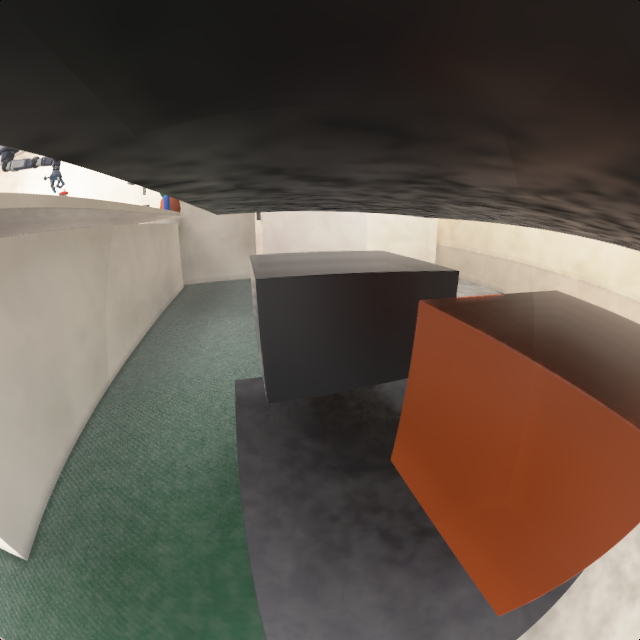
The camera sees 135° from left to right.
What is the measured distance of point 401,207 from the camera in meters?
0.431

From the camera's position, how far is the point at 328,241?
6.639 feet

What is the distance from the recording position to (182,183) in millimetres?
145

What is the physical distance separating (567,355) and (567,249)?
3157 millimetres

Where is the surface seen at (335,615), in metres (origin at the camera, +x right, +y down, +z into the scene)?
(0.021, 0.401, 0.211)

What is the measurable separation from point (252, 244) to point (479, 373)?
344.9 cm

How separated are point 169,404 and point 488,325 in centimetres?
120.2

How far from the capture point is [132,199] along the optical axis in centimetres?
265.0

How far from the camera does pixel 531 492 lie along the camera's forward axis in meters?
0.116

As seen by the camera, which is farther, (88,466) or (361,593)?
(88,466)

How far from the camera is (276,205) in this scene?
436 millimetres

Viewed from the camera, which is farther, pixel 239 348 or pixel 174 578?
pixel 239 348

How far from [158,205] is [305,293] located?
3.416m

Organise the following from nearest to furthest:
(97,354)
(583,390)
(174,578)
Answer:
1. (583,390)
2. (174,578)
3. (97,354)

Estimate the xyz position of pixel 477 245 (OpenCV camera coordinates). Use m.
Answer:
(2.227, -1.053, 3.308)

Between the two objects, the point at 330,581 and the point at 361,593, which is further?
the point at 330,581

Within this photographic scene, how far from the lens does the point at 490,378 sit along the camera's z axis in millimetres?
164

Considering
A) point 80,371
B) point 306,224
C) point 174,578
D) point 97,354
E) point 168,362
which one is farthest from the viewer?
point 306,224

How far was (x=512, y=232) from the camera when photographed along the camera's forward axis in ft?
8.772

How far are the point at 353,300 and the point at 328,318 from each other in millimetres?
50

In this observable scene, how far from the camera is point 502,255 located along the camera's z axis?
290.3 cm

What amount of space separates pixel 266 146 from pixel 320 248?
1.994 m

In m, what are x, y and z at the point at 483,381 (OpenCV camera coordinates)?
(0.119, 0.045, 0.171)
